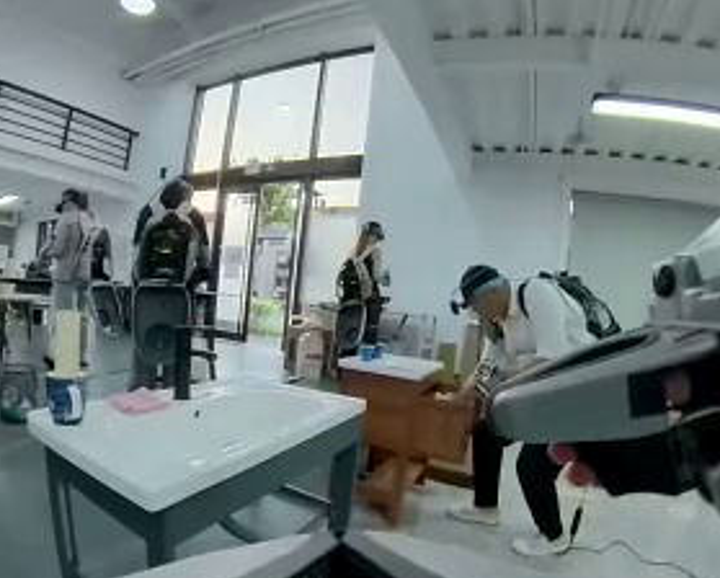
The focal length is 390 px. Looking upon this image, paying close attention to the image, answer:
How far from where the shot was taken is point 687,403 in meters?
0.13

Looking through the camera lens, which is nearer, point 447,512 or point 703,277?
point 703,277

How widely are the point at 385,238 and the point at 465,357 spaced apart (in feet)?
5.23

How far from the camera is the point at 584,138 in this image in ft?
9.16

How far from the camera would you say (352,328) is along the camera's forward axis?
11.614 feet

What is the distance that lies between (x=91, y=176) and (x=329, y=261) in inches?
164.92

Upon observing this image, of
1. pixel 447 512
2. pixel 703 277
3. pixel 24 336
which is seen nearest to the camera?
pixel 703 277

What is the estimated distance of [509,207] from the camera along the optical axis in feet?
13.28

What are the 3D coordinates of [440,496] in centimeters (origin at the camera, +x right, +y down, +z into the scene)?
(48.6, 122.2, 208.4)

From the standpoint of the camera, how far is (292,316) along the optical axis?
5172 millimetres

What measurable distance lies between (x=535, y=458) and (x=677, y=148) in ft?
11.70

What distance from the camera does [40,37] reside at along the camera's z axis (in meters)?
4.41

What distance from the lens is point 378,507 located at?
1881 millimetres

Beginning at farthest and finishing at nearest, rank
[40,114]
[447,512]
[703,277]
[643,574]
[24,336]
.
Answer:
1. [40,114]
2. [24,336]
3. [447,512]
4. [643,574]
5. [703,277]

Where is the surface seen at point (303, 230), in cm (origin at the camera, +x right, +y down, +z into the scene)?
(-77.8, -81.0, 536.2)

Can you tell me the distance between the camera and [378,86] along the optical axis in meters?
4.63

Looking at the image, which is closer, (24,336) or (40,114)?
(24,336)

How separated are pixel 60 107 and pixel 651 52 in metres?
7.21

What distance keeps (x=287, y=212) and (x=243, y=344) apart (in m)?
1.97

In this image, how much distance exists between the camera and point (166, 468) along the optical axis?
0.49 m

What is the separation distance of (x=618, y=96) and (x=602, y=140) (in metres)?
1.45

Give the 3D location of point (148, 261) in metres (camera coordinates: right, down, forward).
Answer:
(-1.173, -0.173, 2.020)

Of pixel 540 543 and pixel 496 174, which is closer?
pixel 540 543
